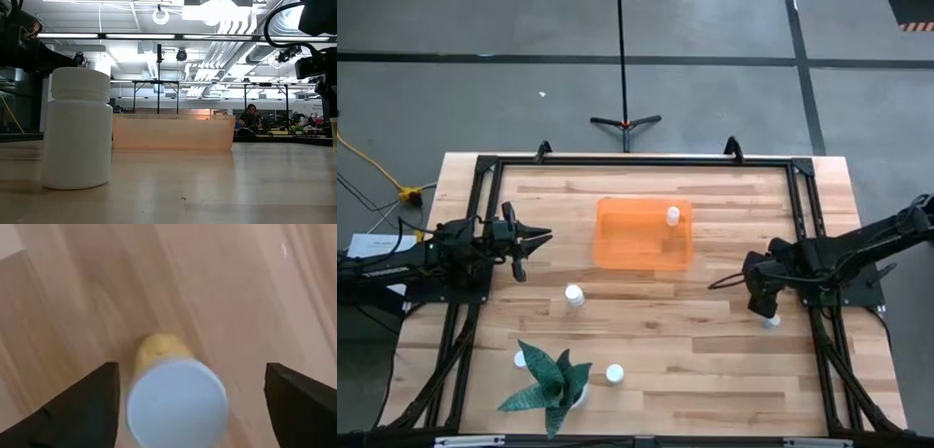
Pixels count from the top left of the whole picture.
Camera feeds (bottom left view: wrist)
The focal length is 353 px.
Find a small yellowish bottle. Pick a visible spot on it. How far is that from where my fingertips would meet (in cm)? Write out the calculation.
Where the fingertips would meet: at (199, 375), depth ≈ 10.9 cm
Small yellowish bottle: at (175, 404), depth ≈ 8.9 cm
Ahead = object depth − fingertip depth = 8.9 − 10.9 = -2.0 cm
Right of the fingertips ≈ -0.8 cm
Down from the fingertips ≈ 0.4 cm
Total distance = √(ahead² + right² + down²) = √((-2.0)² + (-0.8)² + 0.4²) = 2.2 cm
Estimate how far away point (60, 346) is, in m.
0.146
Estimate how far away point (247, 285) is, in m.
0.149
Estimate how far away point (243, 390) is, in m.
0.153
